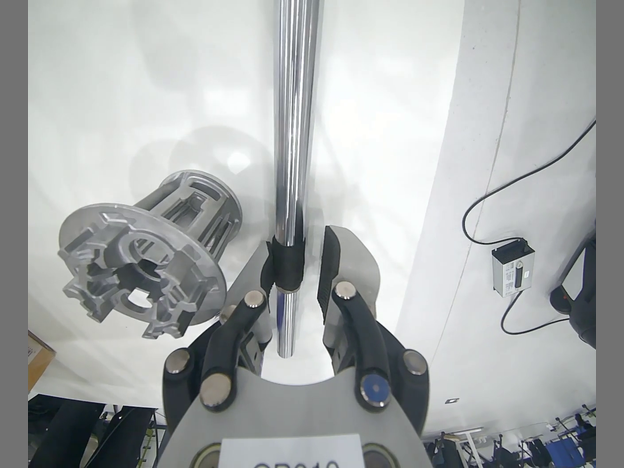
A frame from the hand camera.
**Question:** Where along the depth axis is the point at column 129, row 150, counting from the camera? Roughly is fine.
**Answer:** 10 centimeters

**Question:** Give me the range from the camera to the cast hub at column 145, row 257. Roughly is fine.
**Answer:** 7 centimeters

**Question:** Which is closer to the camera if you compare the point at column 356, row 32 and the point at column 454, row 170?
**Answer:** The point at column 356, row 32

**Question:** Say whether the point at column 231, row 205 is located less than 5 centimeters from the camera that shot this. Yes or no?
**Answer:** No

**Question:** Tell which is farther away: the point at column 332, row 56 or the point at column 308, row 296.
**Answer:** The point at column 308, row 296

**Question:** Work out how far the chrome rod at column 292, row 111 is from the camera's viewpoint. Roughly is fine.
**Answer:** 8 centimeters

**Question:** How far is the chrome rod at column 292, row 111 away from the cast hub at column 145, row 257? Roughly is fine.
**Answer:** 7 centimeters

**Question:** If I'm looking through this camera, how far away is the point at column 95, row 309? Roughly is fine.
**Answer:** 8 centimeters

